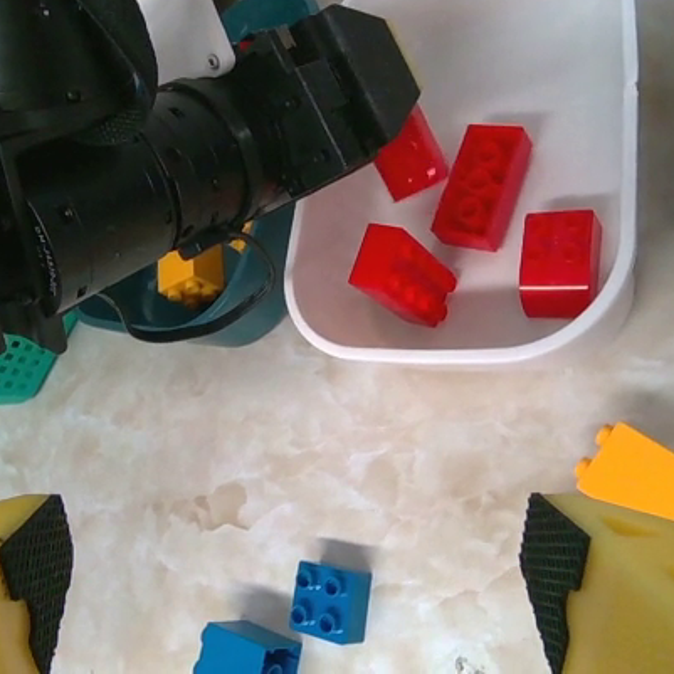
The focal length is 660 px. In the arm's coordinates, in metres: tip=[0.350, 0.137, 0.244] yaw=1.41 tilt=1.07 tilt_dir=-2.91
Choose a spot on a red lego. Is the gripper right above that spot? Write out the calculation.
Red lego: pixel (397, 271)
Going straight down, the gripper lands at: (633, 590)
Error right in the picture ≈ -0.061 m
Error up in the picture ≈ 0.137 m
Picture right, in the arm's axes = (cos(yaw), sin(yaw)) = (cos(1.41), sin(1.41)) = (0.160, 0.987)
Picture up, in the arm's axes = (-sin(yaw), cos(yaw)) = (-0.987, 0.160)
Move = error right × picture right + error up × picture up = -0.061 × (0.160, 0.987) + 0.137 × (-0.987, 0.160) = (-0.145, -0.038) m
New position = tip + move = (0.350, 0.137) + (-0.145, -0.038) = (0.205, 0.099) m
Distance to move = √((-0.145)² + (-0.038)²) = 0.150 m
Lined up (within 0.02 m)? 0.150 ≥ 0.02, so no
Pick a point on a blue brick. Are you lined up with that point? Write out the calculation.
Blue brick: pixel (330, 610)
Going straight down, the gripper lands at: (633, 590)
Error right in the picture ≈ -0.129 m
Error up in the picture ≈ -0.004 m
Picture right, in the arm's axes = (cos(yaw), sin(yaw)) = (cos(1.41), sin(1.41)) = (0.160, 0.987)
Picture up, in the arm's axes = (-sin(yaw), cos(yaw)) = (-0.987, 0.160)
Move = error right × picture right + error up × picture up = -0.129 × (0.160, 0.987) + (-0.004) × (-0.987, 0.160) = (-0.017, -0.128) m
New position = tip + move = (0.350, 0.137) + (-0.017, -0.128) = (0.333, 0.009) m
Distance to move = √((-0.017)² + (-0.128)²) = 0.129 m
Lined up (within 0.02 m)? 0.129 ≥ 0.02, so no
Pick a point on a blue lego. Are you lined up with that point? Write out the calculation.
Blue lego: pixel (236, 647)
Going straight down, the gripper lands at: (633, 590)
Error right in the picture ≈ -0.176 m
Error up in the picture ≈ -0.019 m
Picture right, in the arm's axes = (cos(yaw), sin(yaw)) = (cos(1.41), sin(1.41)) = (0.160, 0.987)
Picture up, in the arm's axes = (-sin(yaw), cos(yaw)) = (-0.987, 0.160)
Move = error right × picture right + error up × picture up = -0.176 × (0.160, 0.987) + (-0.019) × (-0.987, 0.160) = (-0.009, -0.177) m
New position = tip + move = (0.350, 0.137) + (-0.009, -0.177) = (0.341, -0.040) m
Distance to move = √((-0.009)² + (-0.177)²) = 0.177 m
Lined up (within 0.02 m)? 0.177 ≥ 0.02, so no
